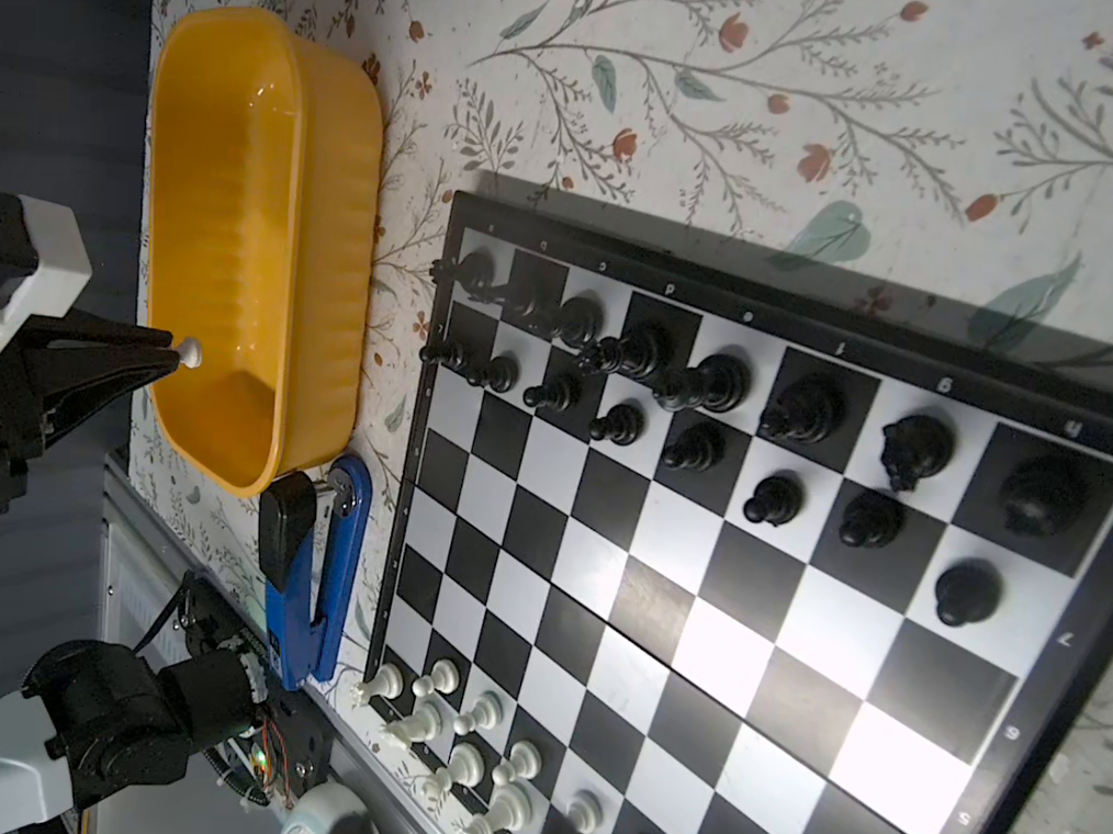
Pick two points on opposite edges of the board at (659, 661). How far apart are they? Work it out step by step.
Physical size ≈ 28.9 cm
Edges: (384, 572), (1031, 782)
Size in pixels = sqrt((1031 - 384)^2 + (782 - 572)^2) = 680 px
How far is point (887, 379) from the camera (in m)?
0.230
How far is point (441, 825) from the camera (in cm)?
43.5
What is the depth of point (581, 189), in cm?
32.1
